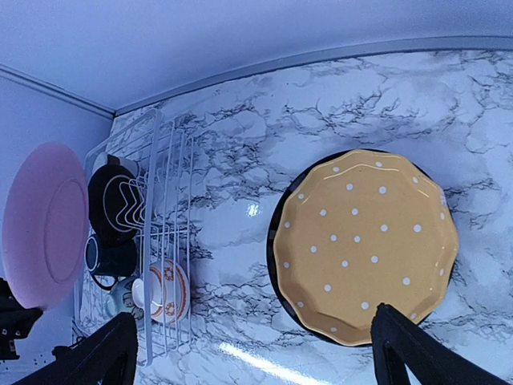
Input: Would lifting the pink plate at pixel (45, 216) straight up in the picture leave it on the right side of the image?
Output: no
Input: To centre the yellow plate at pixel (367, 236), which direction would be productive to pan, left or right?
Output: right
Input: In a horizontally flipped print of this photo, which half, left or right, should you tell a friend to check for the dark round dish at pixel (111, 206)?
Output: right
